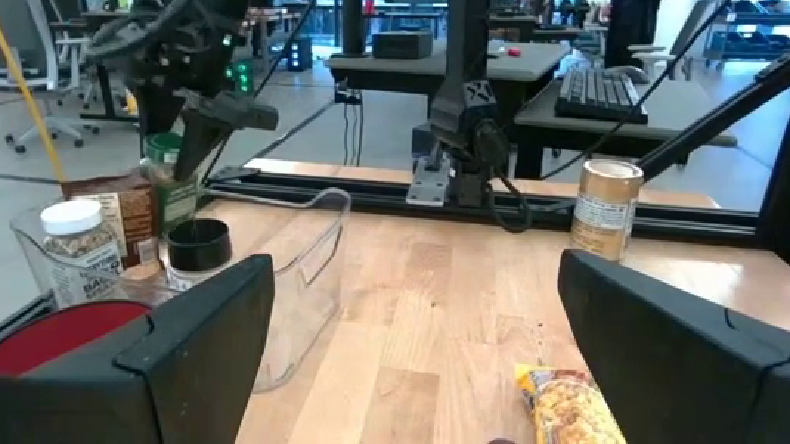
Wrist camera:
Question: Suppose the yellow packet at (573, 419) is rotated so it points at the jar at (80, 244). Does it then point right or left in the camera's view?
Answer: left

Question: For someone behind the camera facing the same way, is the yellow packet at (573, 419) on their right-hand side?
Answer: yes

